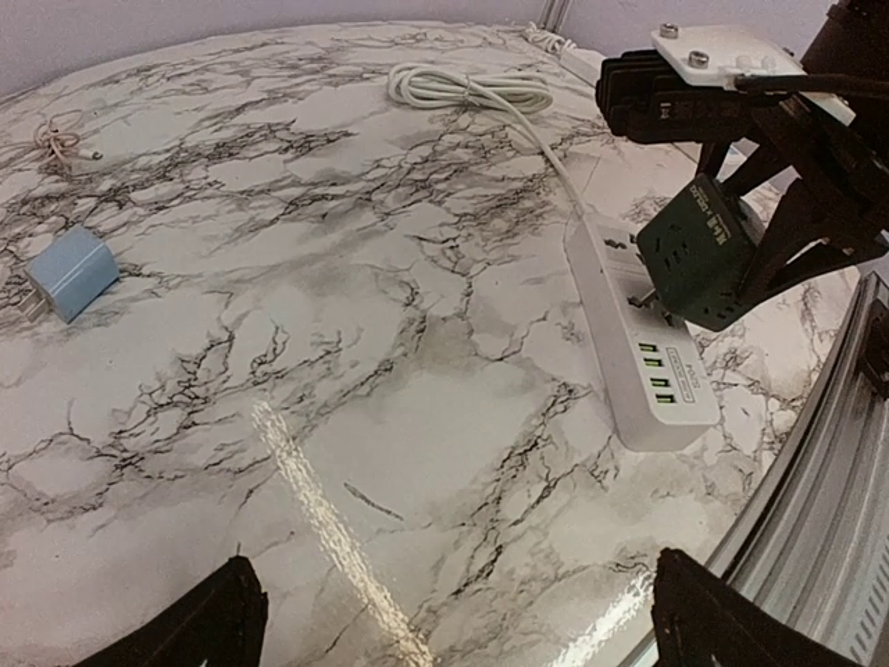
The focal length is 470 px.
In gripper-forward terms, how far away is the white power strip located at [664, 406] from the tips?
about 11.8 centimeters

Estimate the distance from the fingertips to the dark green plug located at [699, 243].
about 18.6 centimeters

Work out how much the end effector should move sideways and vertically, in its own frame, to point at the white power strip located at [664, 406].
right 10.2 centimeters and down 2.9 centimeters

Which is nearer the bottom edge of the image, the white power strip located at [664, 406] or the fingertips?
the fingertips

